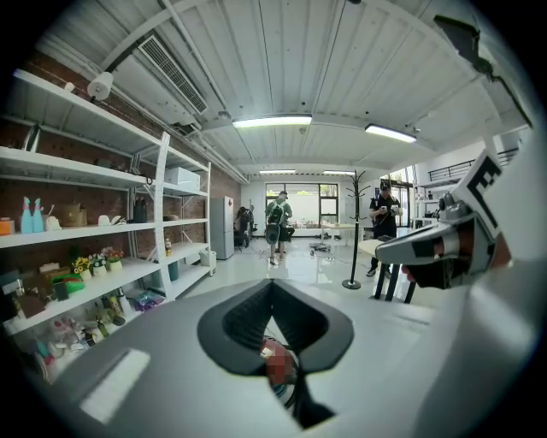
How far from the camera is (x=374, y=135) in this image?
81.27 inches

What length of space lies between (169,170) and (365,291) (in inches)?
117.05

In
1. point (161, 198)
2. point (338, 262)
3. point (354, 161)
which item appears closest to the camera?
point (161, 198)

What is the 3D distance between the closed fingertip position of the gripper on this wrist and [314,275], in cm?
223.6

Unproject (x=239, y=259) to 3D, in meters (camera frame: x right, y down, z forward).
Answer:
(-0.738, 0.874, 2.811)

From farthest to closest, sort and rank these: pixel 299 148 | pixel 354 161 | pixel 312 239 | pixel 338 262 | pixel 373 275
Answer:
pixel 312 239, pixel 354 161, pixel 299 148, pixel 338 262, pixel 373 275

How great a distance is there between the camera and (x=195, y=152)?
228.8cm

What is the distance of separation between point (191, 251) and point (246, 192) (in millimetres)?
4089

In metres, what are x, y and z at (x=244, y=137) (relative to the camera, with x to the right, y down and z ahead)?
(-0.604, -1.835, 2.518)

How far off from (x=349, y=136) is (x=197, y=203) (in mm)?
3605

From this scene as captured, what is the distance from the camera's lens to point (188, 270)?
1.718m

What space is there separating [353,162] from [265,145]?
9.127 feet

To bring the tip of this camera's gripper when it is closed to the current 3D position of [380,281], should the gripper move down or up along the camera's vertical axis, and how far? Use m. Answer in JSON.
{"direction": "down", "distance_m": 0.676}

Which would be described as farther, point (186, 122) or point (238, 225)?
point (238, 225)

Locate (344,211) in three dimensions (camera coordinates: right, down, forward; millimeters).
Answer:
(3071, -394, 5074)

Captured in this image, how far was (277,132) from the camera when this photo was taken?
92.88 inches

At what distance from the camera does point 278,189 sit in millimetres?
5177

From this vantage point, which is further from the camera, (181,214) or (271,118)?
(181,214)

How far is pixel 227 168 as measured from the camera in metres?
3.463

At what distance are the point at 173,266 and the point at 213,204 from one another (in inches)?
62.12

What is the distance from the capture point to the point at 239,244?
4.015 m

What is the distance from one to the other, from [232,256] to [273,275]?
1399 mm

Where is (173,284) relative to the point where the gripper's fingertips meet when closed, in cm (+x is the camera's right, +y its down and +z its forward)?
(-123.4, 73.1, 116.4)

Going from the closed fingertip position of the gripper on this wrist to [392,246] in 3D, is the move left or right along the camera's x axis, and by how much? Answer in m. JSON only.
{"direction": "right", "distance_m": 0.131}

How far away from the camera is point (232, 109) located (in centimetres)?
162.7

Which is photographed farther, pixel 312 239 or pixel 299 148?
pixel 312 239

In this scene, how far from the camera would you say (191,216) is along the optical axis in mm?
2287
